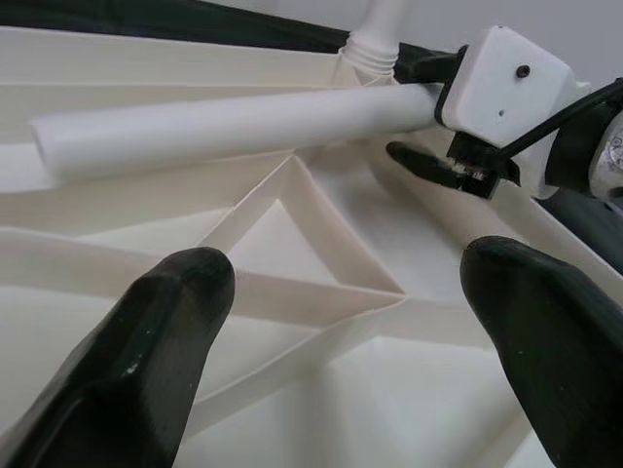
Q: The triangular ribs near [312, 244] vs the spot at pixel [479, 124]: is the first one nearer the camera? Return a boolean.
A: False
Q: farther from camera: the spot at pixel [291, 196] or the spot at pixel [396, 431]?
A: When the spot at pixel [291, 196] and the spot at pixel [396, 431] are compared by camera distance, the farther is the spot at pixel [291, 196].
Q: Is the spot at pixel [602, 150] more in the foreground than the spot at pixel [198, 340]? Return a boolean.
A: False
